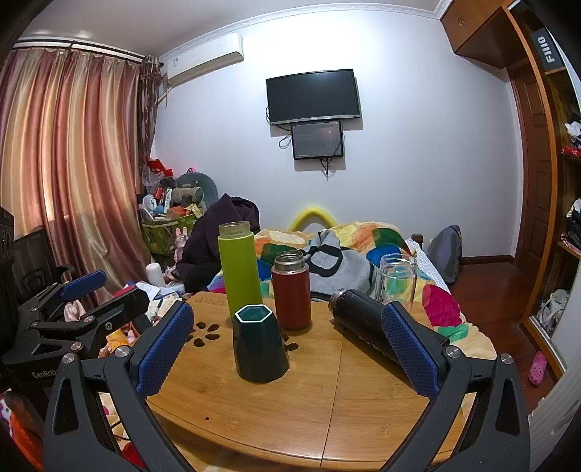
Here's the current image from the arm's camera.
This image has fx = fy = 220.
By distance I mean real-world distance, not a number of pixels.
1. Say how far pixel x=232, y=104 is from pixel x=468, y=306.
255.3 cm.
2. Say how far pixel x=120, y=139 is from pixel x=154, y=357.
233.7 cm.
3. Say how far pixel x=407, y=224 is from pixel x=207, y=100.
218.7 cm.
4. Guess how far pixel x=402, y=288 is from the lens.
30.9 cm.
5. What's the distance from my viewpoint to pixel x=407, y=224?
171.1 cm.
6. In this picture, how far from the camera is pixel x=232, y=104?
175.2 cm.
